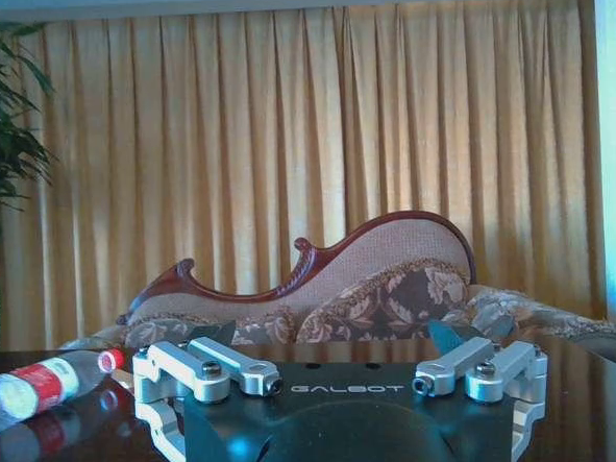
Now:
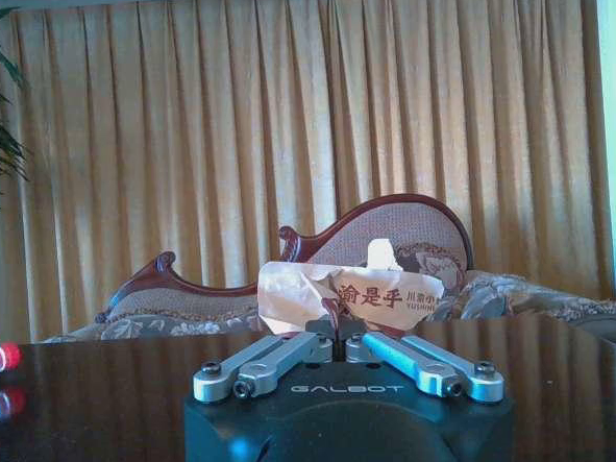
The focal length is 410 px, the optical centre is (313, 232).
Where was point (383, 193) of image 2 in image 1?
[390, 208]
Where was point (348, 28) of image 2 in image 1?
[362, 49]
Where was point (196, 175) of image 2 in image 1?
[212, 184]
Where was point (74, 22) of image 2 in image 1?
[98, 34]
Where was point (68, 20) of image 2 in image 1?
[92, 32]
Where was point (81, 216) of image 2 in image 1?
[99, 220]
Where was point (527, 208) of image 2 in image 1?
[526, 226]
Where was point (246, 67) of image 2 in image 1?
[263, 82]
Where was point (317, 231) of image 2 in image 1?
[327, 241]
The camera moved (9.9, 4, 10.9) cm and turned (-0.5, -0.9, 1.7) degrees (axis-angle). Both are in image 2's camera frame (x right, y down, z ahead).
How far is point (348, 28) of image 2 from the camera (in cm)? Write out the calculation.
Match in image 1: (362, 49)
Lens distortion: small
With the camera's turn undone = (362, 49) rotated by (0.5, 0.9, -1.7) degrees = (363, 43)
Disparity in x = 363 - 348 = 15 px
Pixels from centre = 363 - 313 = 50 px
Depth = (focal length · move right - pixels from centre · move ahead) / disparity = (410 · 9.9 - 50 · 10.9) / 15 = (4059 - 545) / 15 = 3514 / 15 = 234.3 cm
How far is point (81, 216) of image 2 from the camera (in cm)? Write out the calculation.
Match in image 1: (99, 220)
Lens distortion: small
With the camera's turn undone = (99, 220) rotated by (0.5, 0.9, -1.7) degrees = (107, 223)
Disparity in x = 107 - 81 = 26 px
Pixels from centre = 107 - 313 = -206 px
Depth = (focal length · move right - pixels from centre · move ahead) / disparity = (410 · 9.9 - (-206) · 10.9) / 26 = (4059 - (-2245.4)) / 26 = 6304.4 / 26 = 242.5 cm
